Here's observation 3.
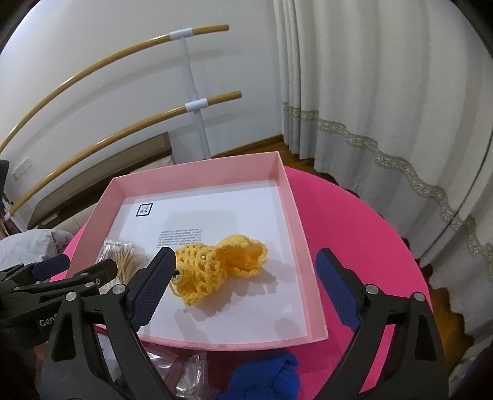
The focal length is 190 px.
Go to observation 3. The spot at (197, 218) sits 0.26 m from the camera.
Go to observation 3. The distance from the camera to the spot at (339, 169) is 1.15 m.
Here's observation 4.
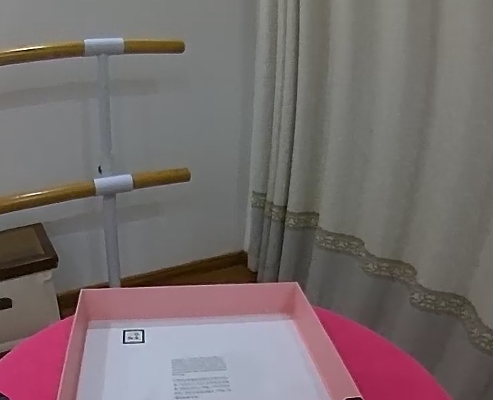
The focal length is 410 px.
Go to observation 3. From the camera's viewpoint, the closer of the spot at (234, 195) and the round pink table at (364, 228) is the round pink table at (364, 228).
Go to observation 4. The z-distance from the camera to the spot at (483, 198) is 1.09 m.
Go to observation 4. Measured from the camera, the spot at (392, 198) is 1.32 m away.
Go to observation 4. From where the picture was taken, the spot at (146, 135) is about 1.73 m away.
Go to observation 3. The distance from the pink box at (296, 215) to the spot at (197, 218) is 0.14 m.
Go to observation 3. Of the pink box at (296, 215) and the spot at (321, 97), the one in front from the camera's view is the pink box at (296, 215).
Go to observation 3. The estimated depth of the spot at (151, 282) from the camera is 0.08 m.
